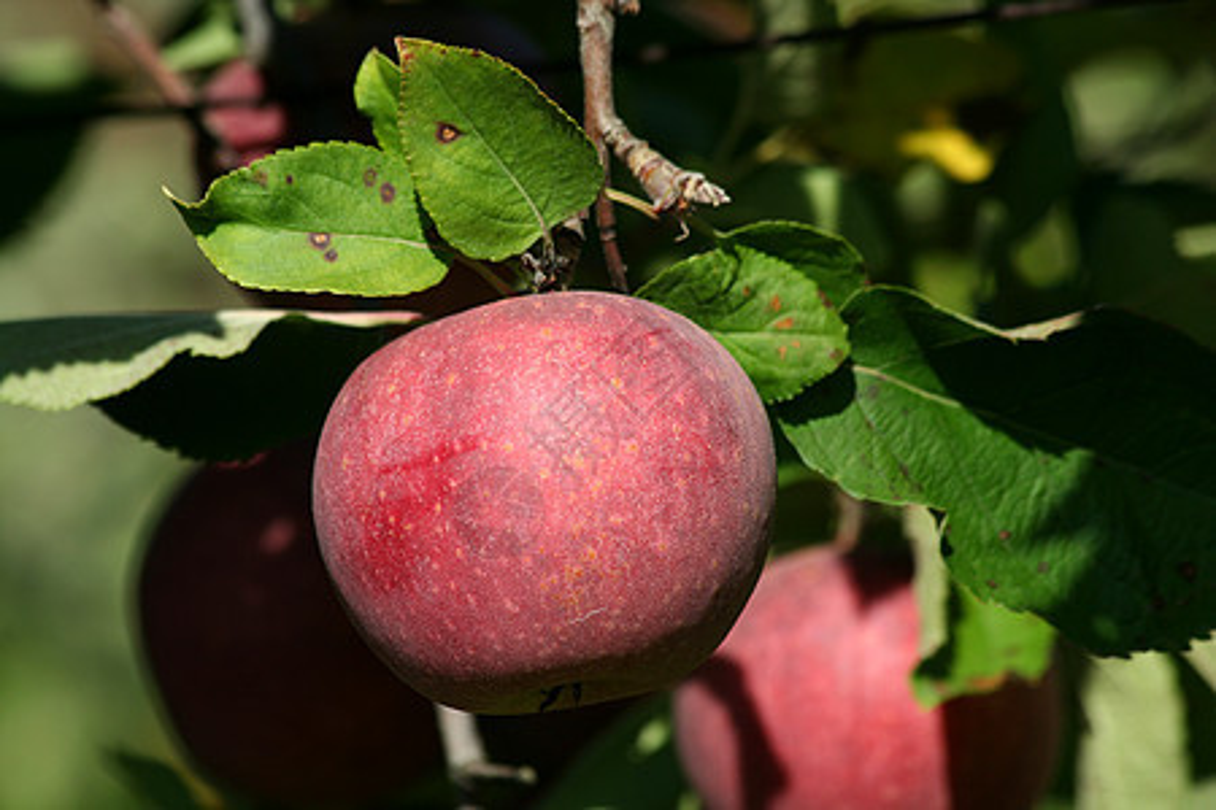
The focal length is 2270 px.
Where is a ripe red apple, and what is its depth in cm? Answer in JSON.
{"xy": [547, 498], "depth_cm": 38.0}
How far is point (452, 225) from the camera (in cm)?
40.0
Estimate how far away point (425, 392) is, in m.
0.39
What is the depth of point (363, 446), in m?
0.40
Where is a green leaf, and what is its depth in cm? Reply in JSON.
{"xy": [317, 222], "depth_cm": 40.9}
